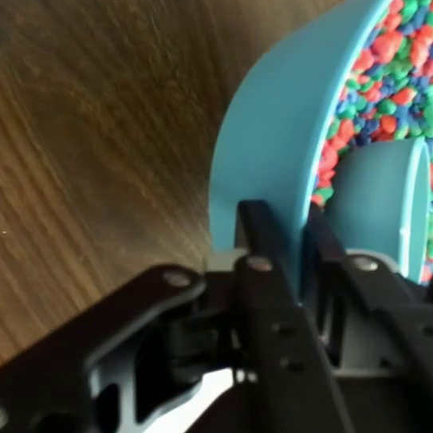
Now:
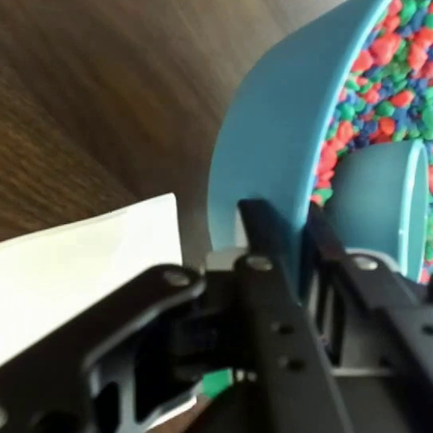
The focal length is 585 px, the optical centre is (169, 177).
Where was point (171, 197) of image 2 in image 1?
hidden
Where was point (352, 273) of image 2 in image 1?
on the gripper
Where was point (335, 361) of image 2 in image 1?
on the gripper
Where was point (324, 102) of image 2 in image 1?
moved
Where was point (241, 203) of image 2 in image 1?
on the gripper
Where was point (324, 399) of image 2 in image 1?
on the gripper
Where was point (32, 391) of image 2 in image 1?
on the gripper
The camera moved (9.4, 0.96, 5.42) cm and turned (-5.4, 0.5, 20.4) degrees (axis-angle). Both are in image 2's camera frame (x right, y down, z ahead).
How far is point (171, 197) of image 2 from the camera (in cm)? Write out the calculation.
In image 1: hidden, so can't triangulate
Depth by eye: about 29.9 cm
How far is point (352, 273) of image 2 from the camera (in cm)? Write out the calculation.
In image 1: it moves with the camera, so can't triangulate
Depth by eye: about 12.4 cm
